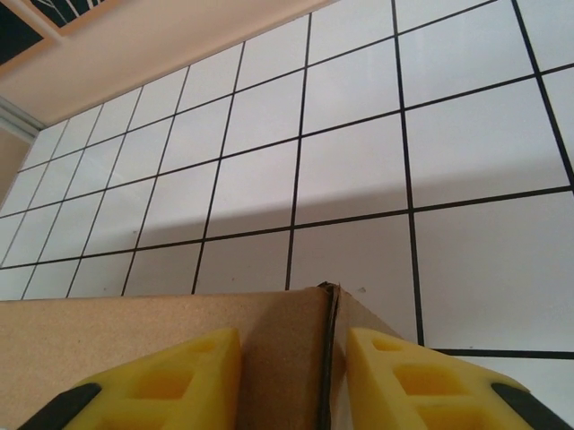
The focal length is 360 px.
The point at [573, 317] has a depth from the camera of 7.6 inches.
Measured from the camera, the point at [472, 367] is 2.7 inches away.
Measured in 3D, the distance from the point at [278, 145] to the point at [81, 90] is 19.6 inches.
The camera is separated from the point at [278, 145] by 14.3 inches.
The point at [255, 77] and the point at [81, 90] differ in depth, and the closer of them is the point at [255, 77].
